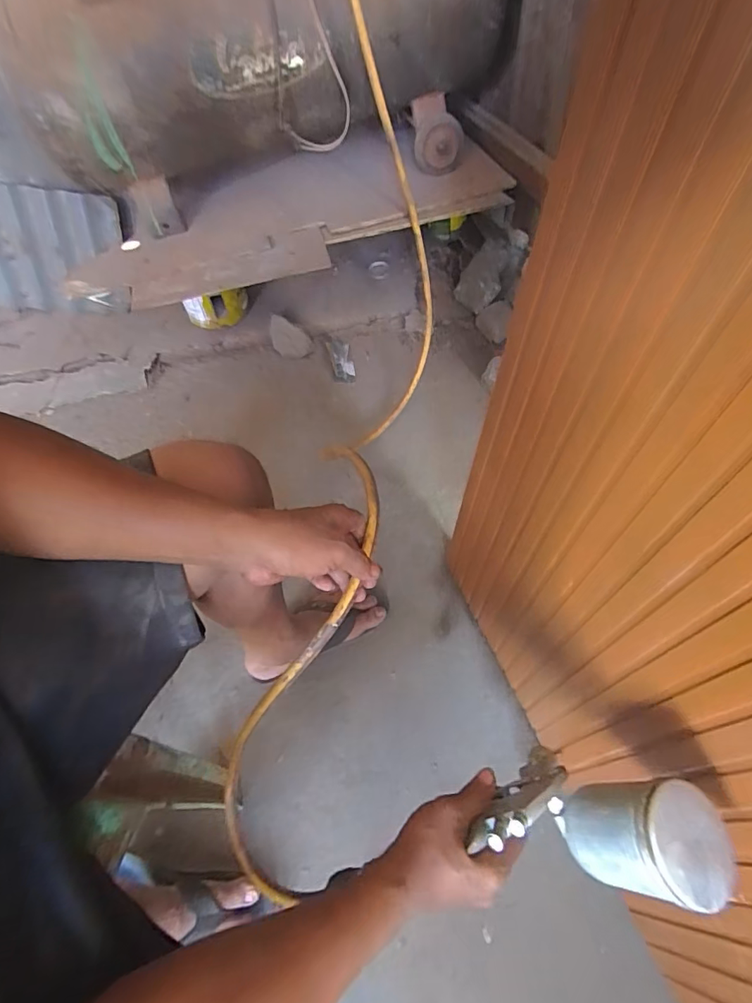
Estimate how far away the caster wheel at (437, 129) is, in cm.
96.6
